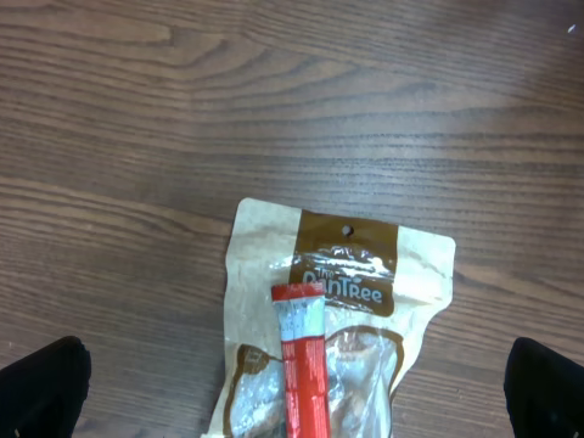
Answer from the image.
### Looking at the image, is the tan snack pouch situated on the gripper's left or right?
right

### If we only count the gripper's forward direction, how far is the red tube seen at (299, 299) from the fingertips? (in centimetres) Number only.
13.2

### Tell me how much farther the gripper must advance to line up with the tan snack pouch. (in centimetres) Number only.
15.6

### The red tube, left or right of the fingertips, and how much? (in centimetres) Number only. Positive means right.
+0.5

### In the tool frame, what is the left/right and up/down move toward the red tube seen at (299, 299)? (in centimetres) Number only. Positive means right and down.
+0.5, +8.3

